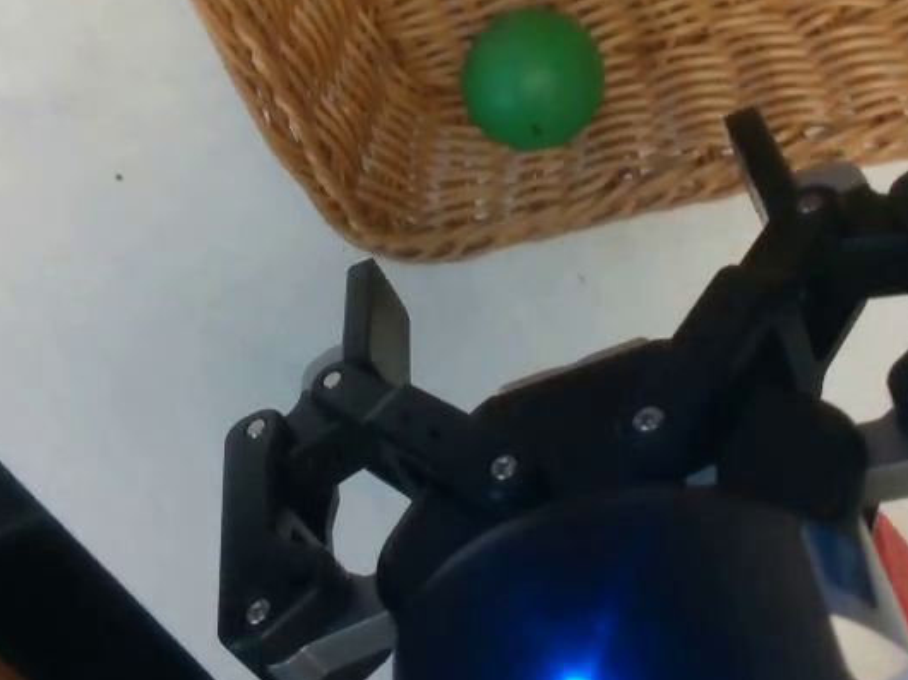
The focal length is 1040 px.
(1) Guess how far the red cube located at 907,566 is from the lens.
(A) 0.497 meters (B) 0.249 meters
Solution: A
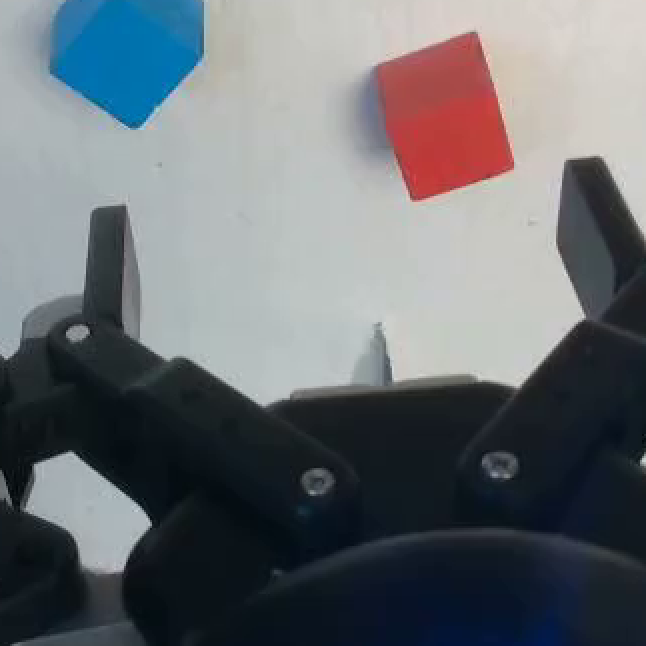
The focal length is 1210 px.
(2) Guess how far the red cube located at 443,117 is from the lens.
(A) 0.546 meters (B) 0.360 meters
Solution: A
